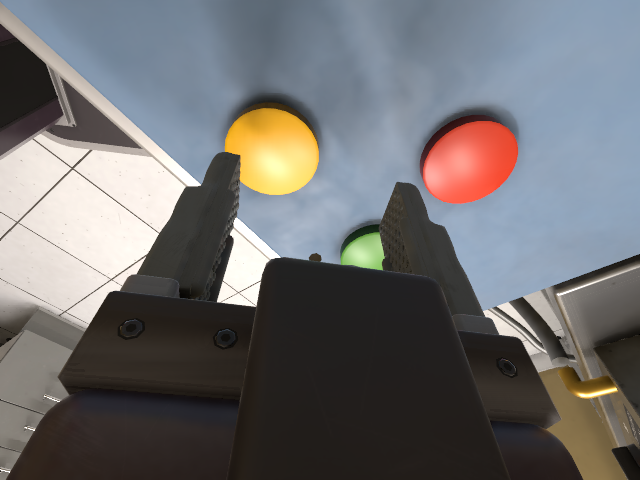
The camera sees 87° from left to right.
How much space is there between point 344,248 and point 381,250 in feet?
0.08

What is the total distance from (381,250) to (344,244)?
0.083 ft

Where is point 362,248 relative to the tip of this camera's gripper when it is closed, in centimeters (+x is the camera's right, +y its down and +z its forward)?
(3.1, 2.7, 7.1)

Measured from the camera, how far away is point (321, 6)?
14.8 centimetres

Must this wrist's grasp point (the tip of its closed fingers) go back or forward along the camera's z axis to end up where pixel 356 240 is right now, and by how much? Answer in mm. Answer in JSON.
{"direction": "forward", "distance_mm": 67}

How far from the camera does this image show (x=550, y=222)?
0.23m

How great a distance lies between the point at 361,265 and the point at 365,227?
0.095ft

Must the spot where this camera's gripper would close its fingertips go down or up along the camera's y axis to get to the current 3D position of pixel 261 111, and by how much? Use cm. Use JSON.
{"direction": "up", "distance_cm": 4.3}

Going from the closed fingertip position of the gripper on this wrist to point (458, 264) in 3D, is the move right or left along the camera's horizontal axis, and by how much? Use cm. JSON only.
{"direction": "right", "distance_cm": 4.9}

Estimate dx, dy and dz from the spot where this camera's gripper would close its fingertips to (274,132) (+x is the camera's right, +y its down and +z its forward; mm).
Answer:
(-21, -34, 18)

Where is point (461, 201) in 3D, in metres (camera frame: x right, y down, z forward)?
(0.085, -0.023, 0.203)

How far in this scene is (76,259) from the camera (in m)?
1.44

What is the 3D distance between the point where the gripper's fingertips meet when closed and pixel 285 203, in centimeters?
6.2

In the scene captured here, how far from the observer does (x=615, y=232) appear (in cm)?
23.1

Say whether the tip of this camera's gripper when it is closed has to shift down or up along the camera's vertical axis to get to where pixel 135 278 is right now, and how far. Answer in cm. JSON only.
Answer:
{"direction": "down", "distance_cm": 3.1}

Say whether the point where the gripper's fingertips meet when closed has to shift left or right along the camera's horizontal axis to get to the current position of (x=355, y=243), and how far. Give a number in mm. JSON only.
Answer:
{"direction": "right", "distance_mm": 26}

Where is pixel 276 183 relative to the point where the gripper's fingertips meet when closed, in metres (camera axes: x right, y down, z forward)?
(-0.023, -0.011, 0.038)

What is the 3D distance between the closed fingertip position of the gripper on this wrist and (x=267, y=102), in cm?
5.8

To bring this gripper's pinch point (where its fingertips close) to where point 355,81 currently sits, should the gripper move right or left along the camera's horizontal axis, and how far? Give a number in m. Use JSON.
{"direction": "right", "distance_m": 0.020}

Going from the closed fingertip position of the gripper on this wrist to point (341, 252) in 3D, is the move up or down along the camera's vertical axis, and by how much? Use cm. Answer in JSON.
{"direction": "down", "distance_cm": 3.0}
